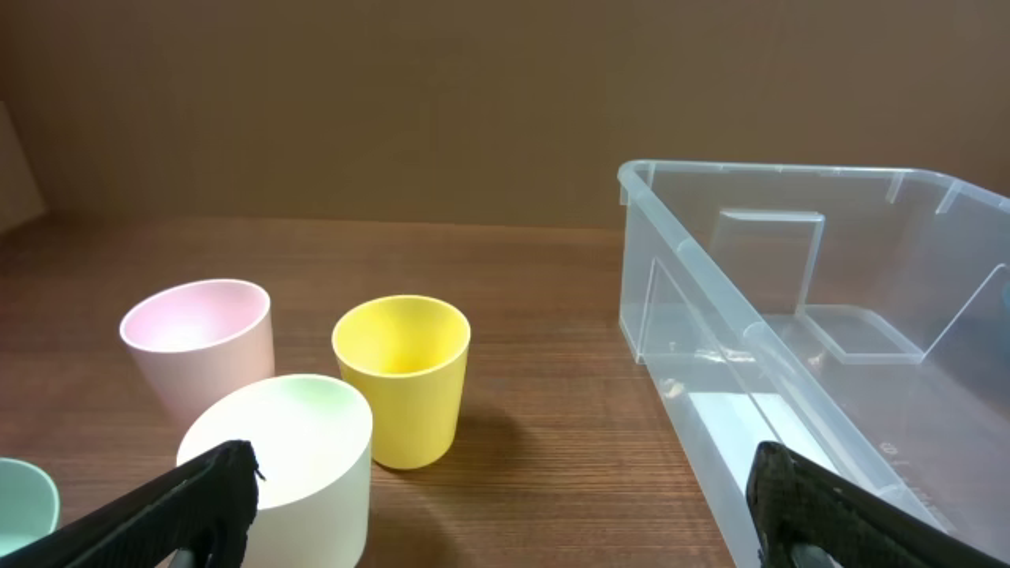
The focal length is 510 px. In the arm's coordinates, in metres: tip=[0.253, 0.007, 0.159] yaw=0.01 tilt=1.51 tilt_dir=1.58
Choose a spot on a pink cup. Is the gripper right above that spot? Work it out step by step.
Pink cup: pixel (194, 332)
Going straight down, the gripper lands: below the image
Error right in the image ≈ -0.188 m
Error up in the image ≈ 0.192 m
Image right, in the arm's axes = (cos(yaw), sin(yaw)) = (cos(0.01), sin(0.01)) = (1.000, 0.010)
Image up, in the arm's axes = (-sin(yaw), cos(yaw)) = (-0.010, 1.000)
Move = error right × image right + error up × image up = -0.188 × (1.000, 0.010) + 0.192 × (-0.010, 1.000) = (-0.190, 0.190) m
New position = tip + move = (0.253, 0.007) + (-0.190, 0.190) = (0.063, 0.197) m
Distance to move = √((-0.190)² + 0.190²) = 0.269 m
Lined up (within 0.02 m)? 0.269 ≥ 0.02, so no
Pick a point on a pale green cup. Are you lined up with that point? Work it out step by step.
Pale green cup: pixel (29, 496)
Going straight down, the gripper lands: below the image
Error right in the image ≈ -0.219 m
Error up in the image ≈ 0.092 m
Image right, in the arm's axes = (cos(yaw), sin(yaw)) = (cos(0.01), sin(0.01)) = (1.000, 0.010)
Image up, in the arm's axes = (-sin(yaw), cos(yaw)) = (-0.010, 1.000)
Move = error right × image right + error up × image up = -0.219 × (1.000, 0.010) + 0.092 × (-0.010, 1.000) = (-0.220, 0.090) m
New position = tip + move = (0.253, 0.007) + (-0.220, 0.090) = (0.033, 0.097) m
Distance to move = √((-0.220)² + 0.090²) = 0.238 m
Lined up (within 0.02 m)? 0.238 ≥ 0.02, so no
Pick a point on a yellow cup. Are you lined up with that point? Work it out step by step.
Yellow cup: pixel (401, 336)
Going straight down, the gripper lands: below the image
Error right in the image ≈ -0.062 m
Error up in the image ≈ 0.202 m
Image right, in the arm's axes = (cos(yaw), sin(yaw)) = (cos(0.01), sin(0.01)) = (1.000, 0.010)
Image up, in the arm's axes = (-sin(yaw), cos(yaw)) = (-0.010, 1.000)
Move = error right × image right + error up × image up = -0.062 × (1.000, 0.010) + 0.202 × (-0.010, 1.000) = (-0.064, 0.201) m
New position = tip + move = (0.253, 0.007) + (-0.064, 0.201) = (0.189, 0.208) m
Distance to move = √((-0.064)² + 0.201²) = 0.211 m
Lined up (within 0.02 m)? 0.211 ≥ 0.02, so no
